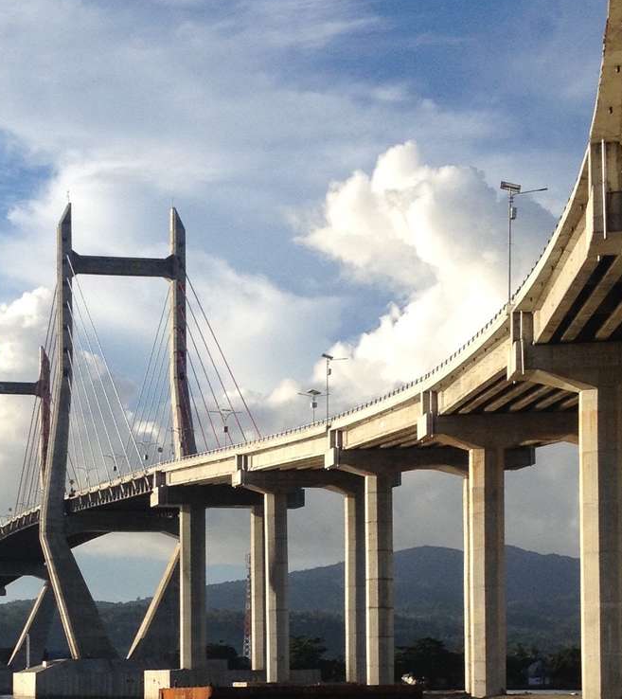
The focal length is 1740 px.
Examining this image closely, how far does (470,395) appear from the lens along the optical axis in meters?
71.5

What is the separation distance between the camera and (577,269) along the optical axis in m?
47.8

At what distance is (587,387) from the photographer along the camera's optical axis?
60.4 metres

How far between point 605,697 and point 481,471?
1947 cm

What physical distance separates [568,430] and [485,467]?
161 inches

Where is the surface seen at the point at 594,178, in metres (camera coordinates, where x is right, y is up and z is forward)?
(6.66, 4.03, 41.16)

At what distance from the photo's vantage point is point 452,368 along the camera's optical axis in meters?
71.7

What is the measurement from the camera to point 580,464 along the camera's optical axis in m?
61.1

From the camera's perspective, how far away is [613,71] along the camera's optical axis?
33.7m

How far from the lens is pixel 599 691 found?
61.2 m

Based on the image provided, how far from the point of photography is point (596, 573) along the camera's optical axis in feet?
198

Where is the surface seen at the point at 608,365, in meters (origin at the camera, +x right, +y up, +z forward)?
(10.15, -0.52, 60.05)

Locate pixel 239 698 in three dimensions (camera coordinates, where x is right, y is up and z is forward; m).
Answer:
(-3.29, -15.86, 79.40)

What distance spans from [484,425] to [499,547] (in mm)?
5660

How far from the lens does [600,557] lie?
6014 cm
